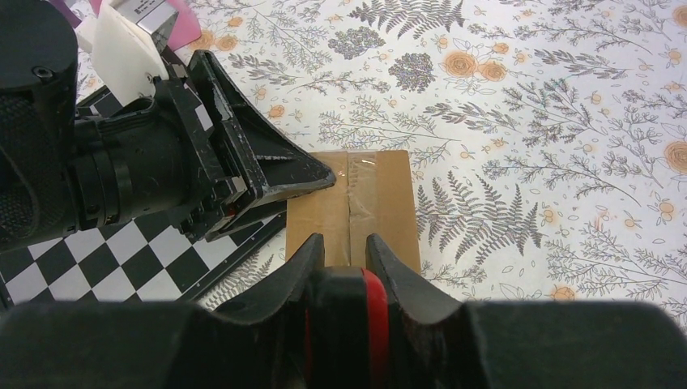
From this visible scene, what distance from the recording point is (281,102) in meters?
0.445

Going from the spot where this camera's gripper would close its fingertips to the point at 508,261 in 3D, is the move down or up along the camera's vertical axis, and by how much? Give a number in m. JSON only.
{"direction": "down", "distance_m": 0.045}

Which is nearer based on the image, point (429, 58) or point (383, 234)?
point (383, 234)

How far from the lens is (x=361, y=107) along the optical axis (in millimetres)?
432

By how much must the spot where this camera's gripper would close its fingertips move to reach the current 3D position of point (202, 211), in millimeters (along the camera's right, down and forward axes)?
(-86, -11, 59)

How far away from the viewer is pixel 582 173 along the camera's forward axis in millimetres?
377

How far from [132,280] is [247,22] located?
0.375 meters

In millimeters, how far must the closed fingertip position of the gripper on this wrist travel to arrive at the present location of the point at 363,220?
105

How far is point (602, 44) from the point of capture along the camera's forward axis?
0.432 metres

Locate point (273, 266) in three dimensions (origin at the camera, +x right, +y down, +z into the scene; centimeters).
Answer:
(-7.8, 7.2, 37.3)

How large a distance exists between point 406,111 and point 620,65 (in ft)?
0.873

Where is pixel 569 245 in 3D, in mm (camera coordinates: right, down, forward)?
(226, 47, 353)

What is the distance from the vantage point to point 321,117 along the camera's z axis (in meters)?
0.432

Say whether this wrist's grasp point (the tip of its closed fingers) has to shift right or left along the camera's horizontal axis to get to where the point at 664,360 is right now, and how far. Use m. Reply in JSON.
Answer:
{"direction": "right", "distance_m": 0.028}

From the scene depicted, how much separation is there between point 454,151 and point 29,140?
367 mm

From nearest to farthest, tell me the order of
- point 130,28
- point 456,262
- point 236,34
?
point 130,28 → point 456,262 → point 236,34

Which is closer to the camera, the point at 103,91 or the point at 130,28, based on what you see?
the point at 130,28

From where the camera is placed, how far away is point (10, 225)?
5.66 inches

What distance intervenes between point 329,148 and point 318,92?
0.082 m

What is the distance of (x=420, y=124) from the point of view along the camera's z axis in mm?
416

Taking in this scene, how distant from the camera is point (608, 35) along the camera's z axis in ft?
1.432

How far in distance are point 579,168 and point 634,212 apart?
0.067 m

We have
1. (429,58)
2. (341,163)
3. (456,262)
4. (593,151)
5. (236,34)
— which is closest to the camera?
(341,163)

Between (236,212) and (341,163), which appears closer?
(236,212)

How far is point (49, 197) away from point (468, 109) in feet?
1.307

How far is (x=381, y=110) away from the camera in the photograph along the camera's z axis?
428 mm

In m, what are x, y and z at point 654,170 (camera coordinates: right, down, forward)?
(0.329, -0.030, 0.371)
